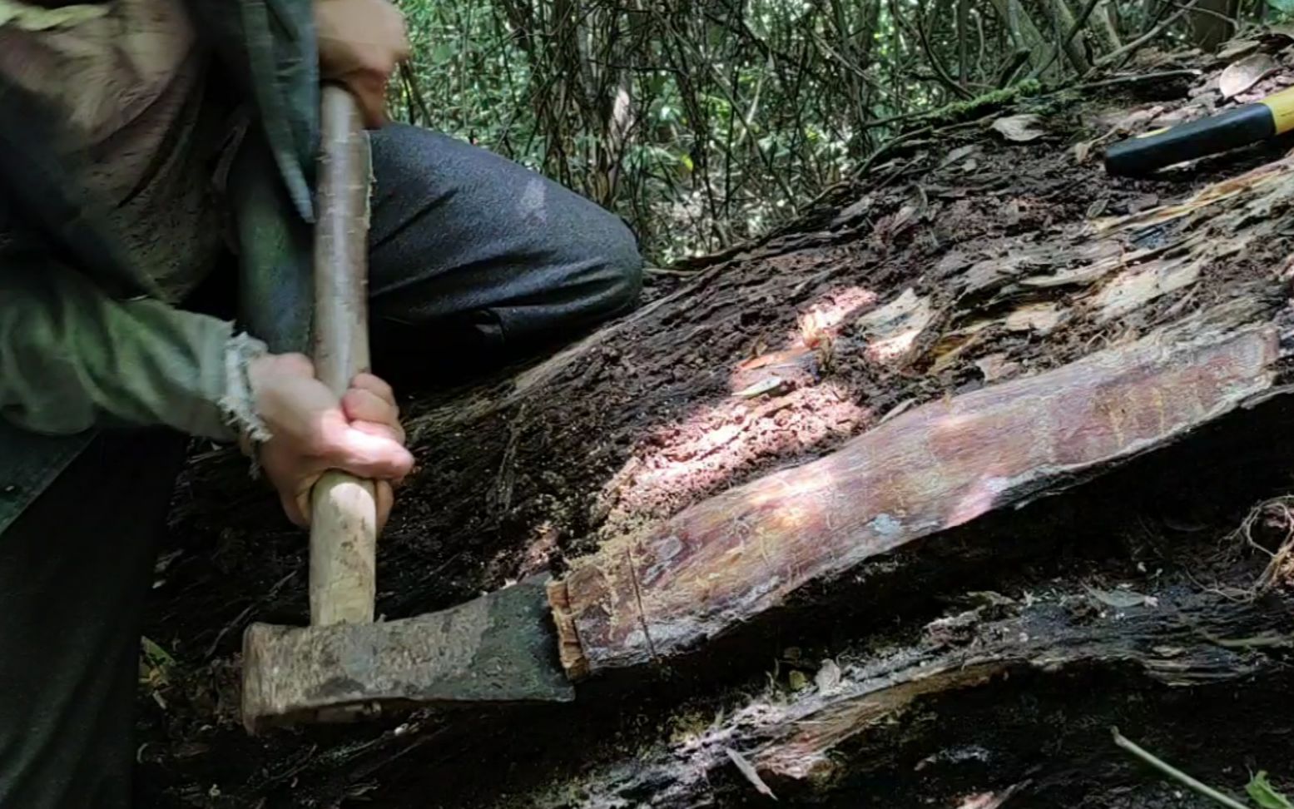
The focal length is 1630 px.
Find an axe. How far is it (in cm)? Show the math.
Pixel: (345, 531)
Edge pixels: (325, 91), (403, 707)
Apparent span = sqrt((403 - 325)**2 + (707 - 91)**2) = 621 px
Physical span ~ 37.4 cm
Distance = focal length * physical span / apparent span = 1630 * 37.4 / 621 = 98.2 cm
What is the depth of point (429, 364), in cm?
131.6
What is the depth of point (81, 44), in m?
0.944
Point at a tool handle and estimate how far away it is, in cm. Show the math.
Pixel: (342, 361)
Edge pixels: (342, 90), (342, 622)
Apparent span = 622 - 90 = 532 px
Physical span ~ 34.9 cm
Distance = focal length * physical span / apparent span = 1630 * 34.9 / 532 = 106.9 cm
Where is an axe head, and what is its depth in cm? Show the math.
Pixel: (405, 663)
Edge pixels: (245, 681), (555, 642)
Apparent span = sqrt((555 - 245)**2 + (681 - 642)**2) = 312 px
Physical span ~ 18.5 cm
Distance = focal length * physical span / apparent span = 1630 * 18.5 / 312 = 96.7 cm
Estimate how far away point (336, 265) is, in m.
1.091
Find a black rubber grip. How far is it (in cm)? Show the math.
Pixel: (1191, 140)
Edge pixels: (1105, 165), (1272, 118)
Apparent span = sqrt((1272 - 1105)**2 + (165 - 118)**2) = 173 px
Physical span ~ 12.9 cm
Distance = focal length * physical span / apparent span = 1630 * 12.9 / 173 = 121.5 cm
